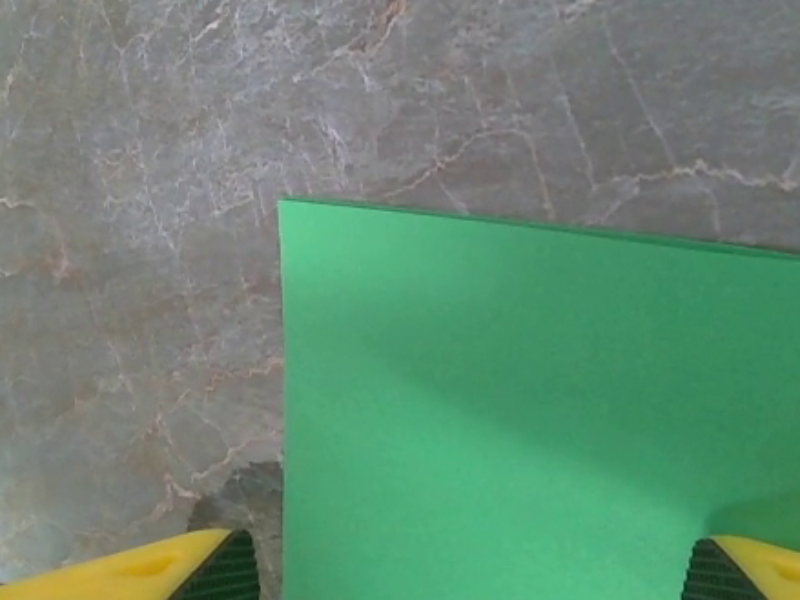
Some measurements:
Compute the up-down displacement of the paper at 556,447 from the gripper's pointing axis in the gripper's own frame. up: 0.8 cm
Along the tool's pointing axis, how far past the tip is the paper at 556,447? 1.4 cm
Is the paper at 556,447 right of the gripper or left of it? right
